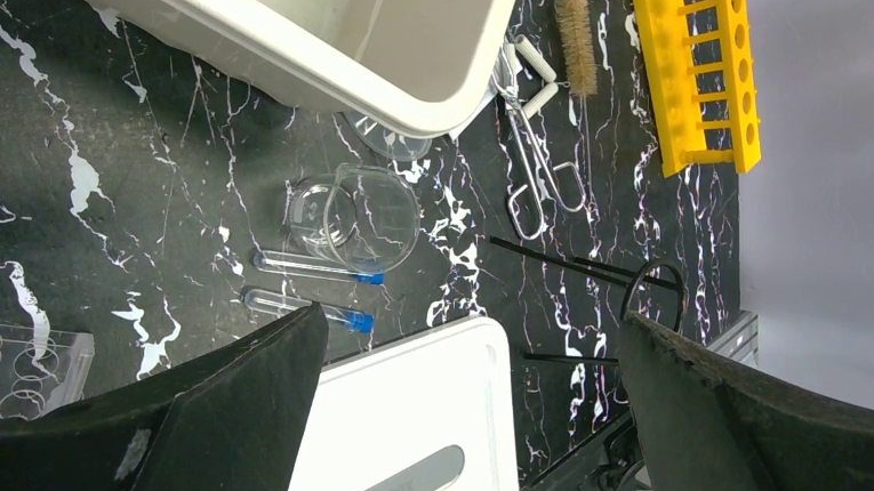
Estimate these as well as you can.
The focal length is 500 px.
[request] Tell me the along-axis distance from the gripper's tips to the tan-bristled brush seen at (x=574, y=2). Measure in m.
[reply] 0.343
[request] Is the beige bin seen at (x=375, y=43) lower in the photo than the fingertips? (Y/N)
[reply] N
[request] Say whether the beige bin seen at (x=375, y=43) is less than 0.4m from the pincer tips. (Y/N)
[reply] Y
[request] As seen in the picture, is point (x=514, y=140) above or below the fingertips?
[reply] above
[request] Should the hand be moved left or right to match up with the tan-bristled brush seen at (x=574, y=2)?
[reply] right
